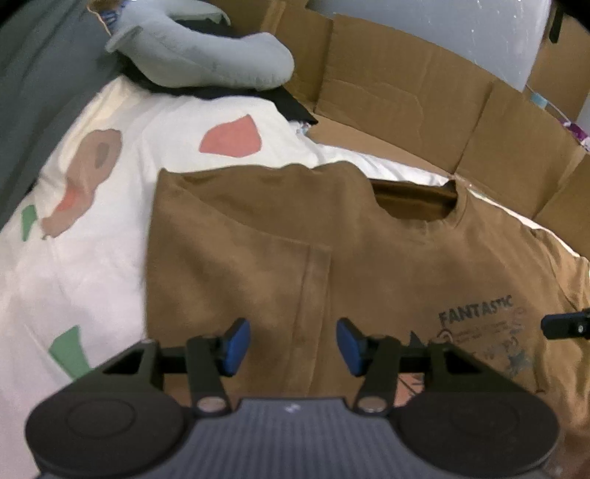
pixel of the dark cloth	column 291, row 107
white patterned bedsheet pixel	column 74, row 221
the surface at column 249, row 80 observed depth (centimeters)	30
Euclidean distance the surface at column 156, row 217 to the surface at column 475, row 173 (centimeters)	52
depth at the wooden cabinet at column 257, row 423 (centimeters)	not in the image
